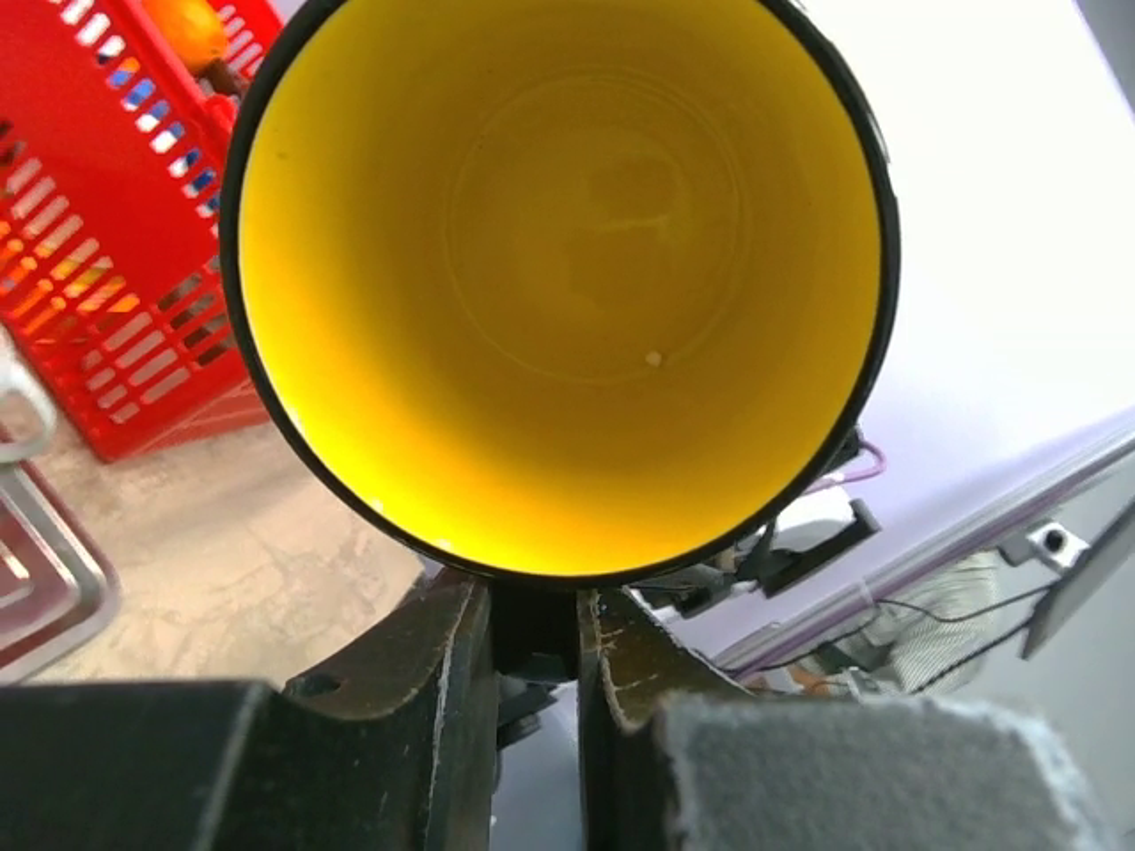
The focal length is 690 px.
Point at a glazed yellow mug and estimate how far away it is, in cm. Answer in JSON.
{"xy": [561, 252], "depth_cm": 14.2}
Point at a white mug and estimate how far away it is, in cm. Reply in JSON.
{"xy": [18, 380], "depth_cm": 38.2}
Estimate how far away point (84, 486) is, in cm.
47.6
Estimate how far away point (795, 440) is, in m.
0.103
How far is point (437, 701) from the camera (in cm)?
6.8
